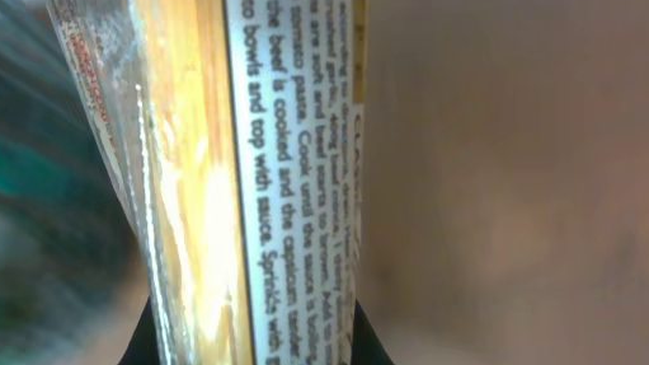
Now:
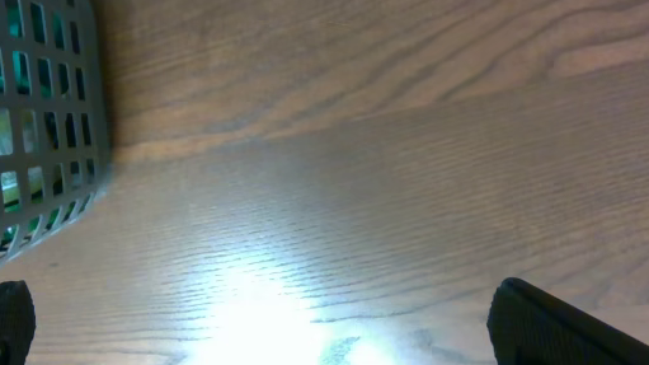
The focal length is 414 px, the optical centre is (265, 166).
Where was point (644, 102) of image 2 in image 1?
out of view
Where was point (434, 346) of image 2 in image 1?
out of view
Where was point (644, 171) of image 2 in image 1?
out of view
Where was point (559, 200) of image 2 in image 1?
out of view
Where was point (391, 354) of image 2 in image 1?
out of view
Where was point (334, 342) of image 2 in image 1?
out of view
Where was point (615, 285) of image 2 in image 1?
out of view
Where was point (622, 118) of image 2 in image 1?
out of view
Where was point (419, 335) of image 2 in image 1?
out of view
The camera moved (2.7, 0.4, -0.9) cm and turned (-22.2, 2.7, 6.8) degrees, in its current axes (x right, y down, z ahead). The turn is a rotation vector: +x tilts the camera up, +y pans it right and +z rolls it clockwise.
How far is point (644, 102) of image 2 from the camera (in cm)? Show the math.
Match in image 1: out of view, so can't triangulate
Estimated depth ≈ 29.3 cm
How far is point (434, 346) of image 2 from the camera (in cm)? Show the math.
Match in image 1: out of view, so can't triangulate
Estimated depth ≈ 34.1 cm
